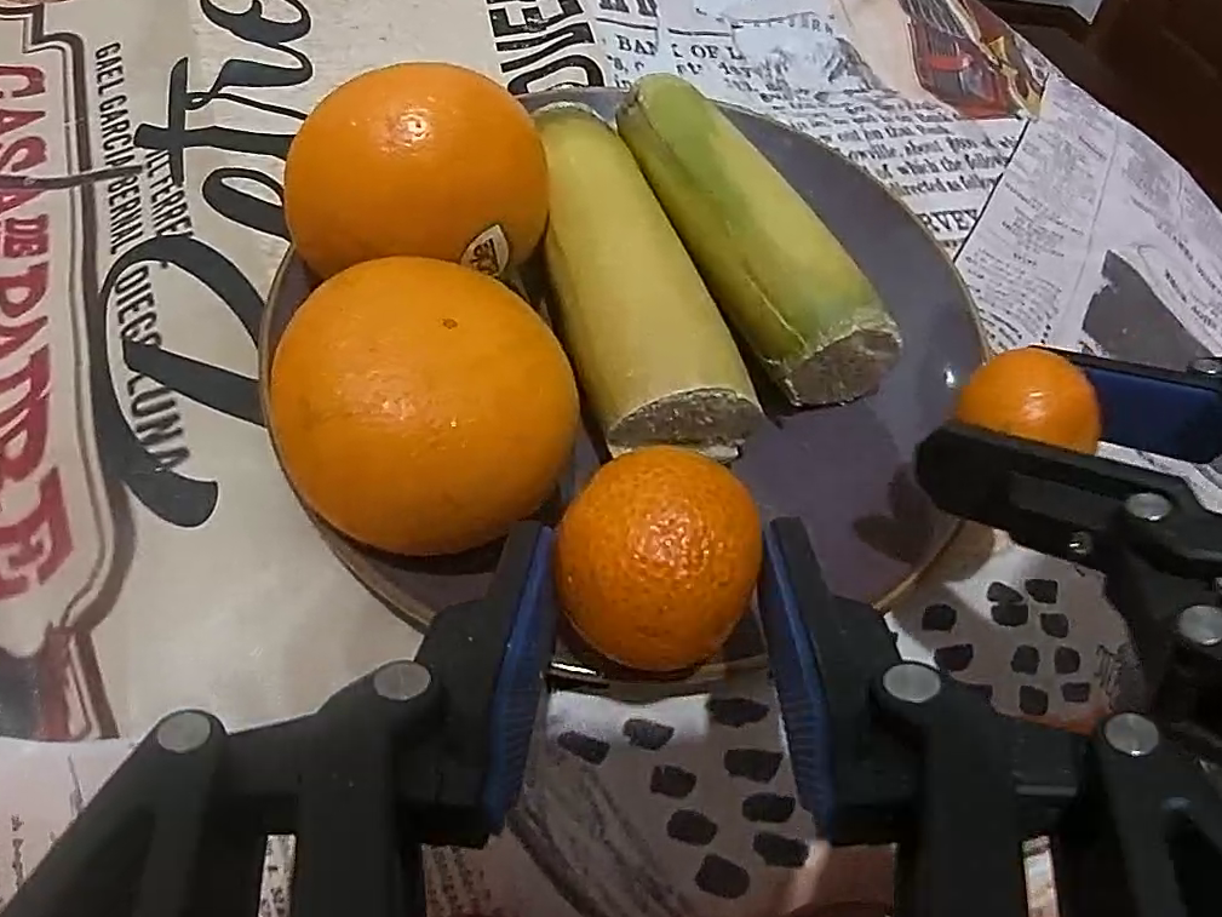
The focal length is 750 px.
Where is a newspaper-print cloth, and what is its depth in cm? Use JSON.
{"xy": [91, 568], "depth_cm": 13.3}
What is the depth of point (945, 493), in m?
0.13
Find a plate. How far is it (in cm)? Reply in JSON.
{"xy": [838, 470], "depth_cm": 18.4}
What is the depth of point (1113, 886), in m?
0.05
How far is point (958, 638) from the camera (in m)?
0.16
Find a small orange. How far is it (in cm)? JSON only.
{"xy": [657, 557], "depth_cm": 10.6}
